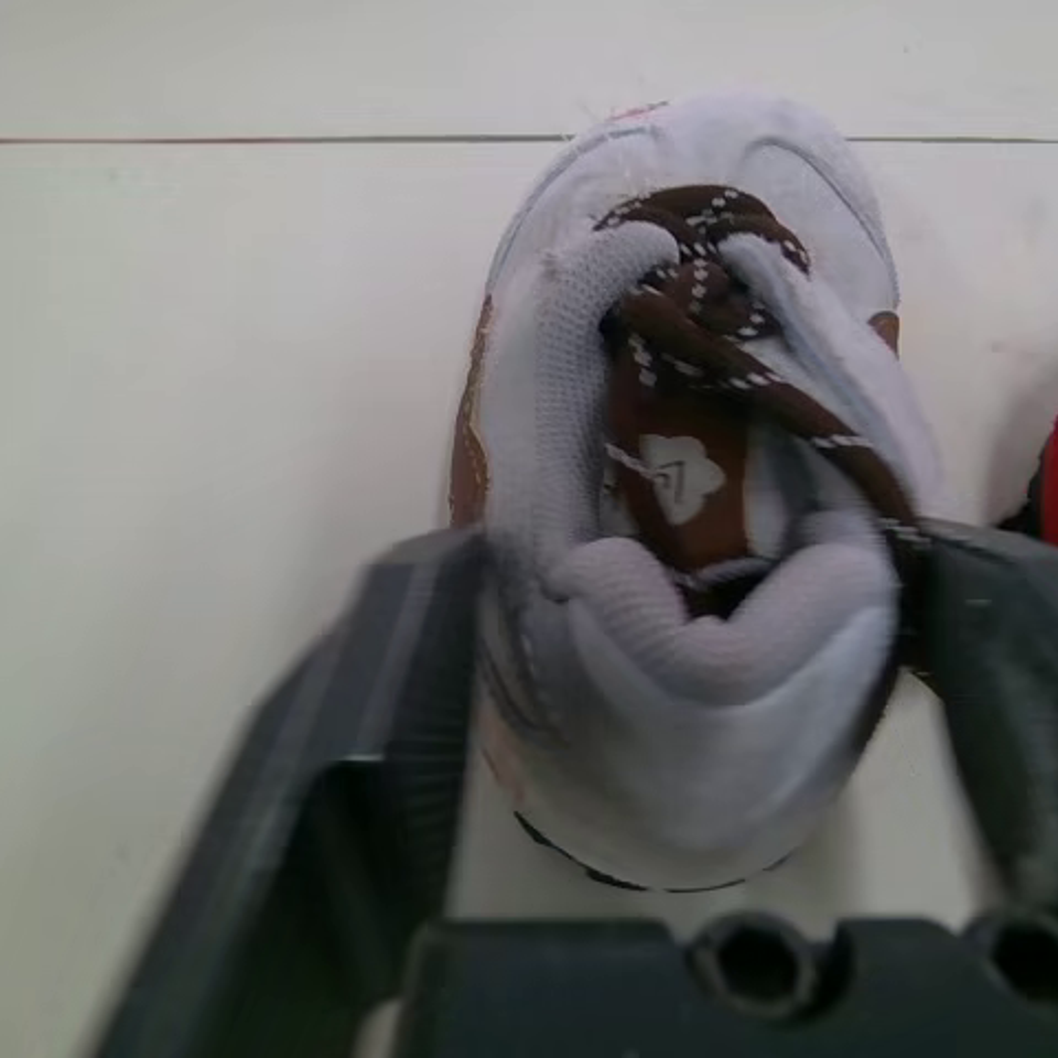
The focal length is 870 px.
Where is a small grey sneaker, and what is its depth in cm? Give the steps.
Position in the image: (695, 463)
Endpoints: (480, 522), (935, 462)
Span in the image = sqrt((935 - 480)^2 + (522 - 462)^2) = 459 px
Real span: about 5.4 cm
Depth = focal length * real span / span in the image = 870 * 5.4 / 459 = 10.2 cm
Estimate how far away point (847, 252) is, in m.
0.127
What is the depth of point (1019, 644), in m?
0.074
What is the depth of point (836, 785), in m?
0.089
